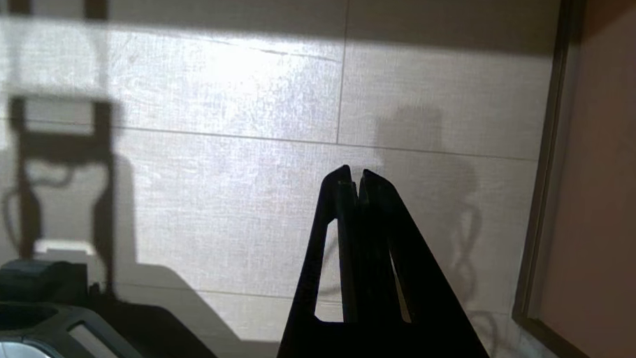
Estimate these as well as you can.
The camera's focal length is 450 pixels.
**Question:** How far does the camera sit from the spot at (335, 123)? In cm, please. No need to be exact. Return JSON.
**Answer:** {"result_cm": 55}

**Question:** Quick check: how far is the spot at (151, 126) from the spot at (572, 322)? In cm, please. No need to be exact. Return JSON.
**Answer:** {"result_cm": 52}

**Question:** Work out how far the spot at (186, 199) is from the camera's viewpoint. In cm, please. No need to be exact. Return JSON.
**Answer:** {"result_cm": 56}

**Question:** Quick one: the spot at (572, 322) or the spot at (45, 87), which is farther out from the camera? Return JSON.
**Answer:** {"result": "spot at (45, 87)"}

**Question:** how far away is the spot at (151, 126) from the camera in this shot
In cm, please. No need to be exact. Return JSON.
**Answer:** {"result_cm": 55}

